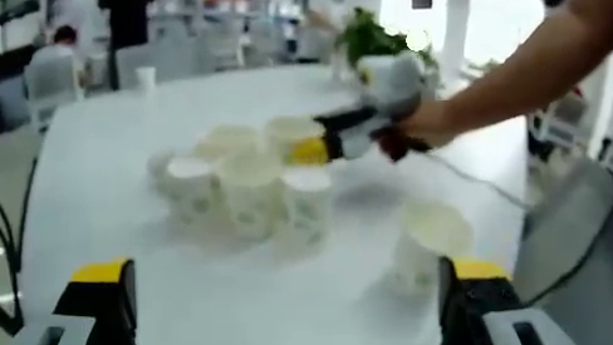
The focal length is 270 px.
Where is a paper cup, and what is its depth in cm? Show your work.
Location: (307, 185)
Endpoints: (284, 207), (329, 207)
Apparent size = 329 - 284 = 45 px
Real size ~ 4.7 cm
Depth = focal length * real size / apparent size = 270 * 4.7 / 45 = 28.2 cm
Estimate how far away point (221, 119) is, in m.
0.641
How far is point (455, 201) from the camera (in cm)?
36.1
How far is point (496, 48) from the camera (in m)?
3.373
